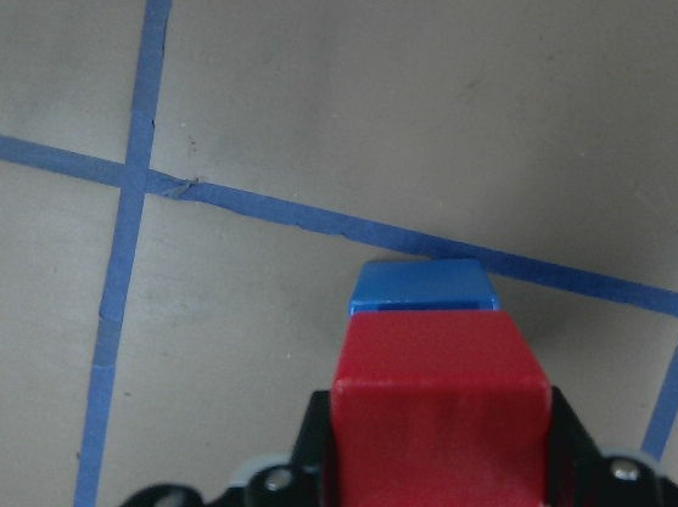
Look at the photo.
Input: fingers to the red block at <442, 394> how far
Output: 1.2 in
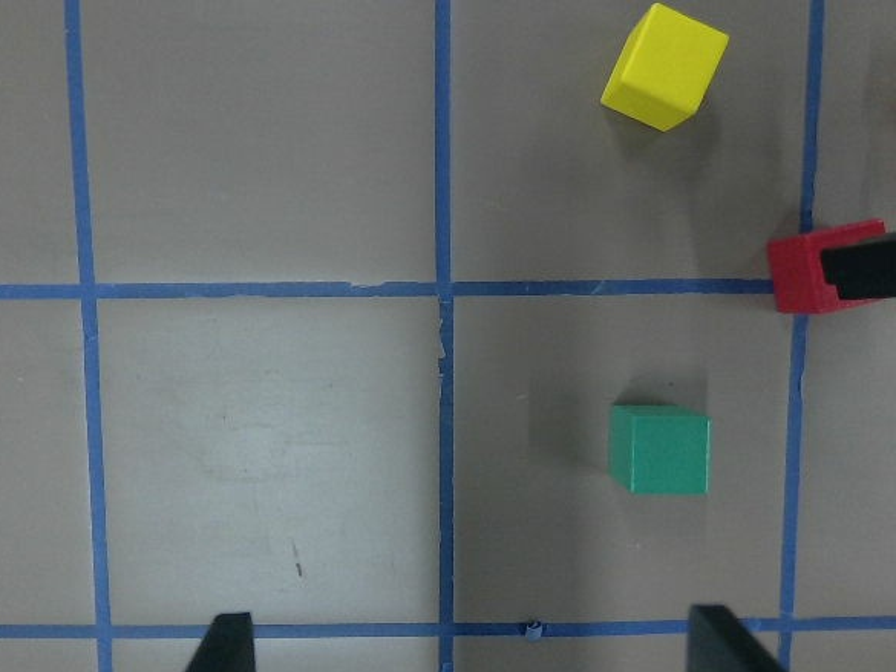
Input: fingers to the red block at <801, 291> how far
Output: 15.2 in
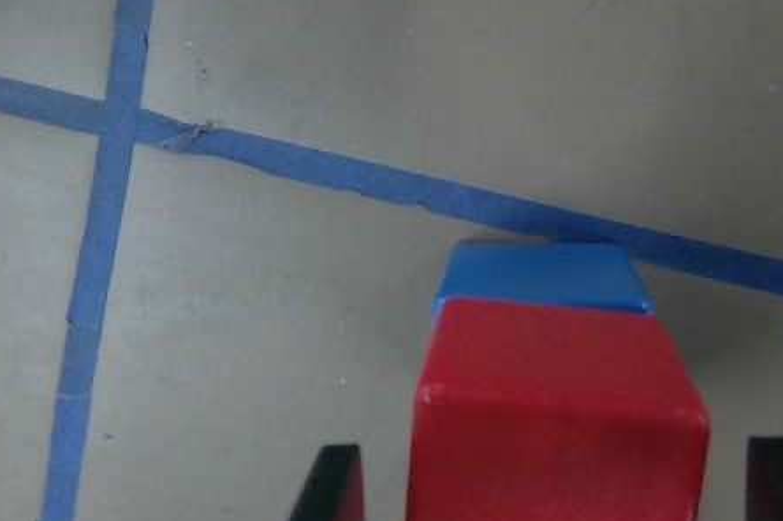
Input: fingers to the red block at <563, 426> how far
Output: 1.2 in
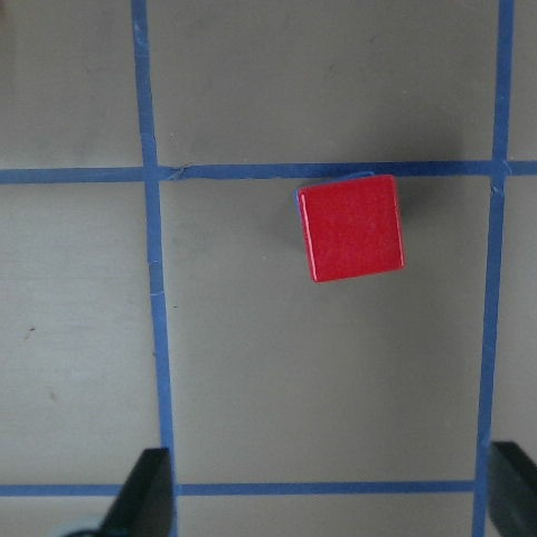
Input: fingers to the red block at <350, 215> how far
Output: 6.8 in
